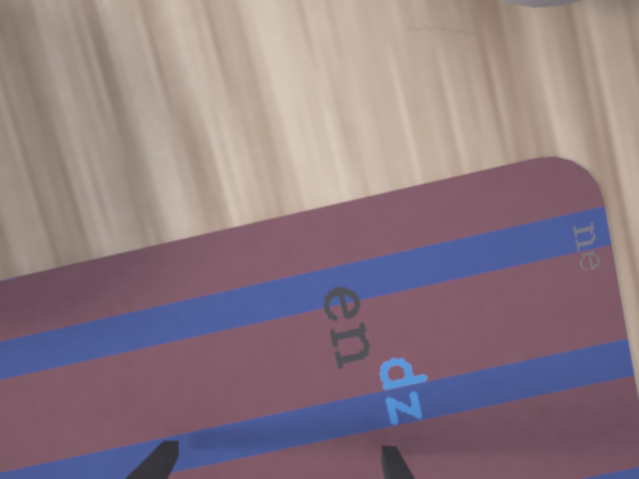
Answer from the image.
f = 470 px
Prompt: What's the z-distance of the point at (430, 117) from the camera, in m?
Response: 0.115 m.

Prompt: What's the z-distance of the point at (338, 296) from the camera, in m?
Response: 0.119 m.

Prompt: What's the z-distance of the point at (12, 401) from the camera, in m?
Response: 0.123 m.

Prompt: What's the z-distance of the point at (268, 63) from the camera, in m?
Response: 0.115 m.

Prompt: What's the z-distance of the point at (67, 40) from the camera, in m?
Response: 0.115 m.

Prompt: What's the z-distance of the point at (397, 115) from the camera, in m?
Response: 0.115 m.

